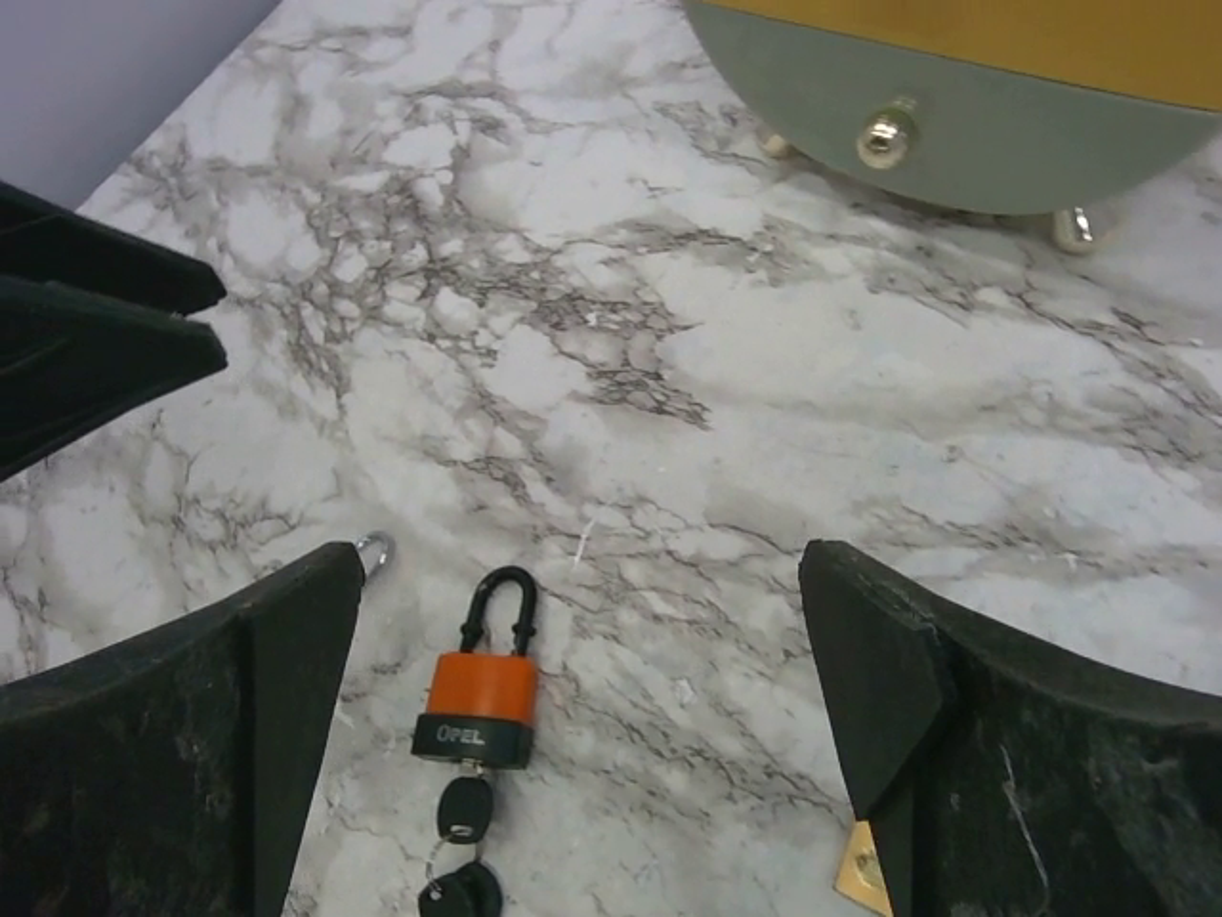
[request] How far does the orange padlock extend at its longest?
[reply] 8.3 cm
[request] Could you tell me whether the orange padlock would fit into a gap 3 cm wide? Reply YES or NO.
[reply] NO
[request] What is the distance between the key at (464, 810) and the orange padlock at (478, 721), measured point to point?
[reply] 3.3 cm
[request] what depth is the key at (464, 810) at
[reply] 28.4 cm
[request] What's the range from the camera to the orange padlock?
[reply] 29.0 cm
